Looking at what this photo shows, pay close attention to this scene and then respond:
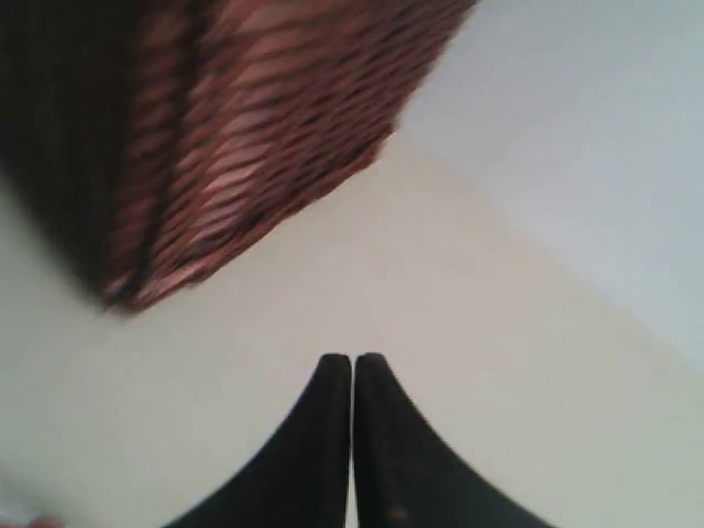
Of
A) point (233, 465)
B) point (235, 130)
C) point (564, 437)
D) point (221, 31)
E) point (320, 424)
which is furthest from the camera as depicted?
point (564, 437)

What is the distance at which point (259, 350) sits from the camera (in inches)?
14.49

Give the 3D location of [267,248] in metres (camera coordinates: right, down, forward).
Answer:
(-0.064, 0.004, 0.420)

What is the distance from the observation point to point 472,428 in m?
0.40

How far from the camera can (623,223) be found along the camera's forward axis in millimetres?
469

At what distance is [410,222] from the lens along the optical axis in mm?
500

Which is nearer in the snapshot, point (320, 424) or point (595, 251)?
point (320, 424)

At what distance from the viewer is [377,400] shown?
0.09 metres

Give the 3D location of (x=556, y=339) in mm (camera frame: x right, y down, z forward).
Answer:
(182, 86, 482)

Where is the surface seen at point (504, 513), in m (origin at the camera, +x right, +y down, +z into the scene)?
(0.018, 0.031, 0.063)

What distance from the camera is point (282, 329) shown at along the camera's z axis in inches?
15.13

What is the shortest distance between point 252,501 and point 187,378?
0.29m

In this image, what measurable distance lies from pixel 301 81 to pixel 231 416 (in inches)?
8.05

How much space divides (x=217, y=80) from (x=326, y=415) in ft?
0.53

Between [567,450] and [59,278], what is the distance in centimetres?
37.9

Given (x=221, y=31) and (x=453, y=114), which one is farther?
(x=453, y=114)

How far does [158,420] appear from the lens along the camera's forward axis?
31.9 centimetres

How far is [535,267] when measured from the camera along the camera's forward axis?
529 mm

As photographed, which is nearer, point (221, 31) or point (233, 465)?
point (221, 31)

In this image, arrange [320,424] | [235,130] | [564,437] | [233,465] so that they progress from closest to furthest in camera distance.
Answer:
[320,424]
[235,130]
[233,465]
[564,437]

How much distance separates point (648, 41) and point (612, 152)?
0.09 meters

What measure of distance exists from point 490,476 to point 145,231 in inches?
11.04

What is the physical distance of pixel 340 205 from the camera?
478 millimetres
